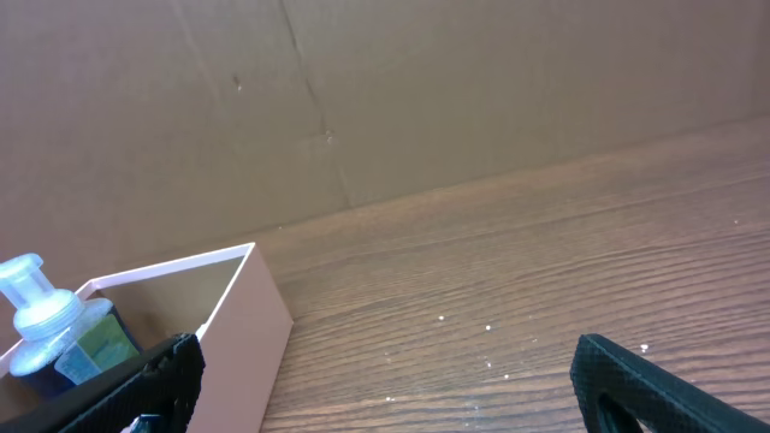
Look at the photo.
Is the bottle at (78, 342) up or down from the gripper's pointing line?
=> down
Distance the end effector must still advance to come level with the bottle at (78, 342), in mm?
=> 165
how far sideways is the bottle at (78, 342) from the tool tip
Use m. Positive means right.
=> -0.243
